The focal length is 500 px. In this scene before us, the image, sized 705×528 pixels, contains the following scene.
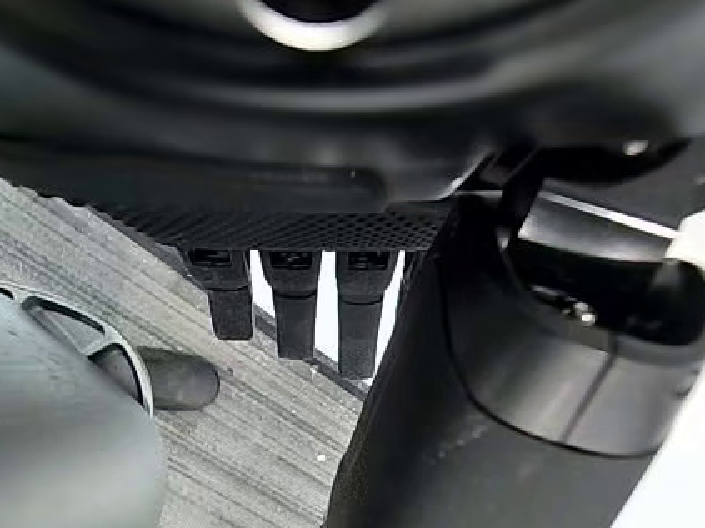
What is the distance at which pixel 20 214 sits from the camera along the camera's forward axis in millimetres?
522

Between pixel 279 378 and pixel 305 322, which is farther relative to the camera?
pixel 279 378

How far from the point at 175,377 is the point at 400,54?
51.8 cm

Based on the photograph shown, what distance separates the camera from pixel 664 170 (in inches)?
2.21

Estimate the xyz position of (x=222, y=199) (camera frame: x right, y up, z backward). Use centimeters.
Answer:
(-1.6, 0.8, -6.2)

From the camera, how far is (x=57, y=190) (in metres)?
0.062

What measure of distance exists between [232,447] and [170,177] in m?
0.546

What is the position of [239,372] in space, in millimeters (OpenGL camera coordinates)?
(-127, -121, -549)

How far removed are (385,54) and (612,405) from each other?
41mm

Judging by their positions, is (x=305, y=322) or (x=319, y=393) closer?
(x=305, y=322)

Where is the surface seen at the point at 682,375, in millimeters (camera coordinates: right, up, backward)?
(34, -12, -52)

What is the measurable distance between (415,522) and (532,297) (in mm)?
32

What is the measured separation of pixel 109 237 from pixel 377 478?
0.540 m

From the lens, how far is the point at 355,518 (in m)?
0.069

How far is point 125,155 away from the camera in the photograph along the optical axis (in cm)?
5.5

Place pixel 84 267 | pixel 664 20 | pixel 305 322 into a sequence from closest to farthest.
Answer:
pixel 664 20 → pixel 305 322 → pixel 84 267

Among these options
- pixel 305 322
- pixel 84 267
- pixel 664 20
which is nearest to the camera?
pixel 664 20

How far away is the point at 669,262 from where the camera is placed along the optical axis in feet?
0.207

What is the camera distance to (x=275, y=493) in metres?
0.553

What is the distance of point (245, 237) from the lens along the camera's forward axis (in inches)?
3.61

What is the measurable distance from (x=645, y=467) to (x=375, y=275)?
0.276 feet

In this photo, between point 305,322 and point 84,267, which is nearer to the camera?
point 305,322

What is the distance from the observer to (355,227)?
86 mm
